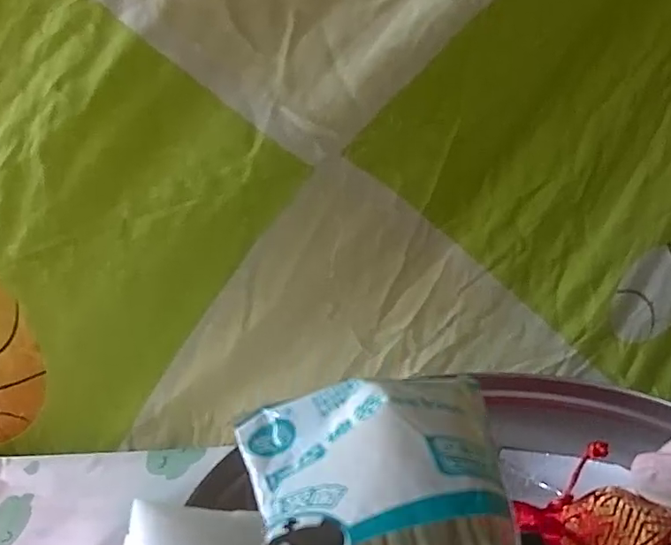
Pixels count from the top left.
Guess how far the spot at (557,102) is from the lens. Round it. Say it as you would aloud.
twenty-nine centimetres
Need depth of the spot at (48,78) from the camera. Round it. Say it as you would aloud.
twenty-five centimetres
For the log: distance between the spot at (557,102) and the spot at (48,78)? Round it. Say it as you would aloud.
twenty-eight centimetres
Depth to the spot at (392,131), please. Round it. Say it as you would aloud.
twenty-eight centimetres
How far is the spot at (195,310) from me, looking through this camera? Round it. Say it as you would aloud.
thirty-one centimetres
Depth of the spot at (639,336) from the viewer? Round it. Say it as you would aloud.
thirty-two centimetres
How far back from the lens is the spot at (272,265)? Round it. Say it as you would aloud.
thirty-one centimetres
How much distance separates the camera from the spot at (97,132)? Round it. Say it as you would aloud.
twenty-six centimetres
